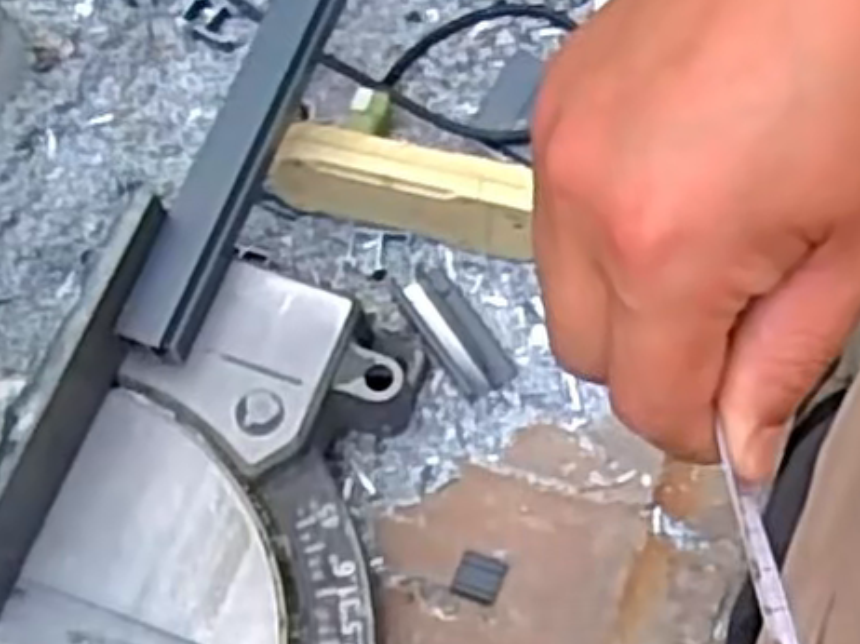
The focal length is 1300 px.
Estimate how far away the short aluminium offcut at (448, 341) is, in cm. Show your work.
Edges: (414, 271), (501, 390)
Actual size ~ 8.8 cm
Size in the image = sqrt((501 - 414)**2 + (390 - 271)**2) = 147 px
Distance from the camera = focal length * actual size / size in the image = 1300 * 8.8 / 147 = 77.8 cm
